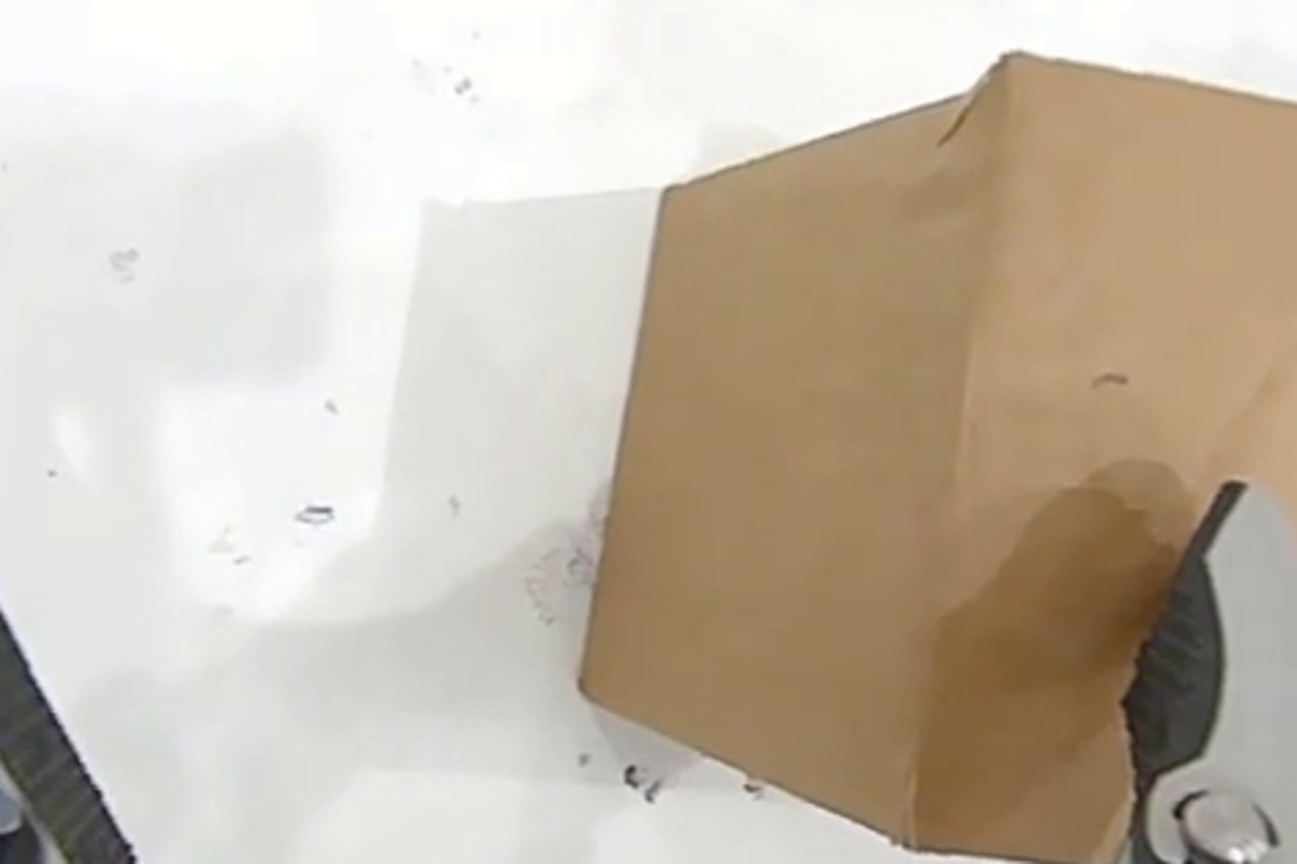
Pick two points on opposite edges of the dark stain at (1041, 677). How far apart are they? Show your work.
Actual size ~ 4.0 cm
Opposite edges: (1000, 847), (1090, 482)
Size in the image = sqrt((1090 - 1000)**2 + (847 - 482)**2) = 376 px
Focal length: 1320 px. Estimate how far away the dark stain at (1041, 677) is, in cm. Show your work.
Depth = focal length * actual size / size in the image = 1320 * 4.0 / 376 = 14.0 cm
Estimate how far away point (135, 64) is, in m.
0.166
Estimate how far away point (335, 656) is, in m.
0.180
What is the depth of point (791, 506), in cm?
16.0
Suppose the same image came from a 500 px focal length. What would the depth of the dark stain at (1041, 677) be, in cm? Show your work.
Depth = focal length * actual size / size in the image = 500 * 4.0 / 376 = 5.3 cm
